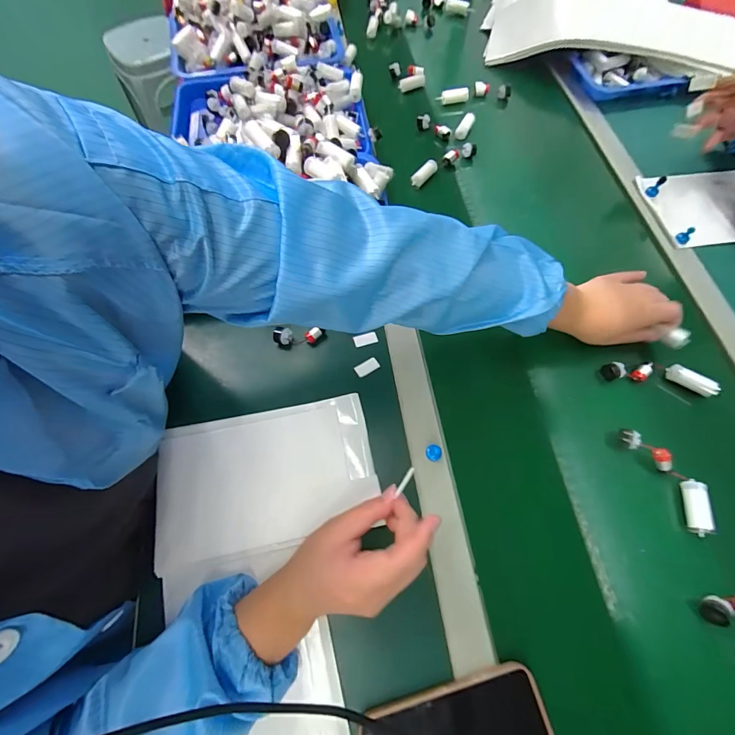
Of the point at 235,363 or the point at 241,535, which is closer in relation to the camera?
the point at 241,535

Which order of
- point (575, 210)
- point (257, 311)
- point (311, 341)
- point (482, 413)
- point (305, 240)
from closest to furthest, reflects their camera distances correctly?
1. point (305, 240)
2. point (257, 311)
3. point (311, 341)
4. point (482, 413)
5. point (575, 210)

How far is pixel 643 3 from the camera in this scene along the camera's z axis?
32.19 inches

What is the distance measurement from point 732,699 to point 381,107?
39.81 inches

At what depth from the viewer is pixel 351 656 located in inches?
14.05

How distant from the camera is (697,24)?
783mm

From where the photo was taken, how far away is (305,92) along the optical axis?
61.5 cm

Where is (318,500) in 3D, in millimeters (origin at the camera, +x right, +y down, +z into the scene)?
(-53, 144, 391)

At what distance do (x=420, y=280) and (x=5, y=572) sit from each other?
1.089 feet

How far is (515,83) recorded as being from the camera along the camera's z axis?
0.750m

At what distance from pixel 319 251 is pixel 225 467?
27.9 centimetres

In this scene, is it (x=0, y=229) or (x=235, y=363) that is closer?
(x=0, y=229)

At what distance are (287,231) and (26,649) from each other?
302 millimetres

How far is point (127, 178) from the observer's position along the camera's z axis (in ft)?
0.626

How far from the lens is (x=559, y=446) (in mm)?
469

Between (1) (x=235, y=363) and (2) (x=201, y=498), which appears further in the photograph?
(1) (x=235, y=363)

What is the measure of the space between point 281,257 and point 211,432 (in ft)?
0.864

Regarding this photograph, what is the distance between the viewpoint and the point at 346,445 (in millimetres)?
412

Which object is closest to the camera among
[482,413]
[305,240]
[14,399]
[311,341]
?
[14,399]

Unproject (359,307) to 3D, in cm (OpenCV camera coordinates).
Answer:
(-0.7, -4.9, 29.9)

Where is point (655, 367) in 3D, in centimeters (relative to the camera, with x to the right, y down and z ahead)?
(37.7, 0.0, 47.4)

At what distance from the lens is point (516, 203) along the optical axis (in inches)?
32.55

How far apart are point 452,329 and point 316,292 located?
18.6 centimetres
